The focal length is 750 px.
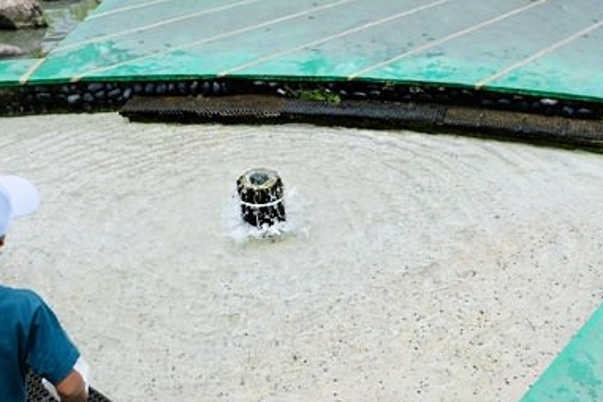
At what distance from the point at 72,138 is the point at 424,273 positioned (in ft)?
11.5

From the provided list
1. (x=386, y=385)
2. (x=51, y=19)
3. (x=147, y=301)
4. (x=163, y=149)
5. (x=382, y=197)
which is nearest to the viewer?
(x=386, y=385)

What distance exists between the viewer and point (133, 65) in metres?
6.99

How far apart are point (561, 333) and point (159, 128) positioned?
3977 millimetres

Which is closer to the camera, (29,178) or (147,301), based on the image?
(147,301)

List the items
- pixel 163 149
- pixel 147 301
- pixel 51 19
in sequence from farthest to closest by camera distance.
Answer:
pixel 51 19
pixel 163 149
pixel 147 301

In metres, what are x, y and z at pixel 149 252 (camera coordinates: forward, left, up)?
(4.81, 0.94, -0.32)

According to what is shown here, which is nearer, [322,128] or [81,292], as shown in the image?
[81,292]

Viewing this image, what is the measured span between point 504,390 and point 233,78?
13.3 ft

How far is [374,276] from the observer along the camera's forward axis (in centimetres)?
436

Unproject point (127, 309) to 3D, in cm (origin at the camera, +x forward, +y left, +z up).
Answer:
(432, 96, -60)

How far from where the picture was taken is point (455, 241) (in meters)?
4.58

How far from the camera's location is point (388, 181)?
5365 millimetres

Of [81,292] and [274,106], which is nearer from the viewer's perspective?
[81,292]

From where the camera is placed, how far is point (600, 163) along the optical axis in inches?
209

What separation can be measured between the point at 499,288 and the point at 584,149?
1.93 meters

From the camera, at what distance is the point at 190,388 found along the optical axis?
371 cm

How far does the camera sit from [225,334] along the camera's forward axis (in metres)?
4.04

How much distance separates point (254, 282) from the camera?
4421mm

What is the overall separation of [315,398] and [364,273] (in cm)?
103

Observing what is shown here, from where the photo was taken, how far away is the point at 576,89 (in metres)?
5.64

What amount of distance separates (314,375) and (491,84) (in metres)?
3.21

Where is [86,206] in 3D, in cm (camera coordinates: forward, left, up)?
(537, 148, -3)
